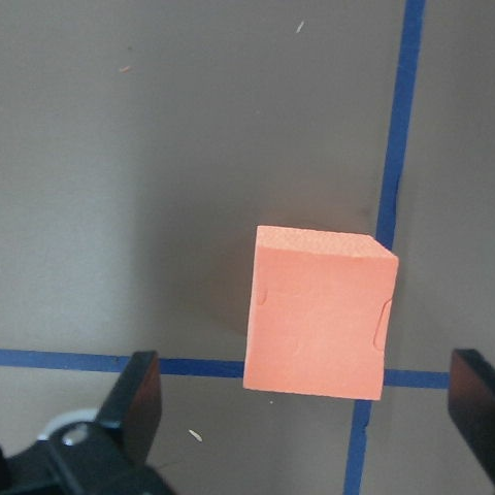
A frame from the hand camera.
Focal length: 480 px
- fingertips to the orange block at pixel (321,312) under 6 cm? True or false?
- True.
